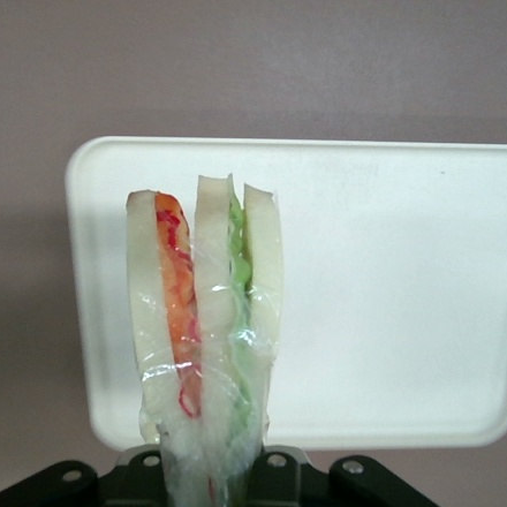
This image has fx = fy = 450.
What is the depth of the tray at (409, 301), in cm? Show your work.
Real size ~ 27.2 cm
Opposite edges: (310, 450), (317, 140)
Size in pixels = sqrt((317 - 310)**2 + (450 - 140)**2) = 310 px
Distance from the camera = focal length * real size / size in pixels = 450 * 27.2 / 310 = 39.5 cm
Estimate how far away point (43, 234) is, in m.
0.35
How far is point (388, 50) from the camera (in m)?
0.32
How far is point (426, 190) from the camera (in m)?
0.35
